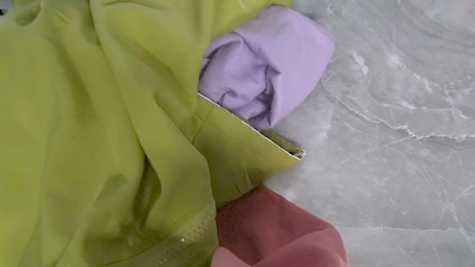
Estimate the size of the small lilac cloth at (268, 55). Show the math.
True size ≈ 9.3 cm
Opposite edges: (232, 113), (296, 11)
Size in pixels = √((296 − 232)² + (113 − 11)²) = 120 px
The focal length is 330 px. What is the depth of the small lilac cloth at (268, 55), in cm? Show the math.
Distance = focal length × true size ÷ size in pixels = 330 × 9.3 ÷ 120 = 25.6 cm
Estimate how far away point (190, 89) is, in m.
0.217
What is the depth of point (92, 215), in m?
0.199
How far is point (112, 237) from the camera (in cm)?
20.3
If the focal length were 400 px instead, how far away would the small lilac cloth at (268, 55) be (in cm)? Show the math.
Distance = focal length × true size ÷ size in pixels = 400 × 9.3 ÷ 120 = 31.0 cm
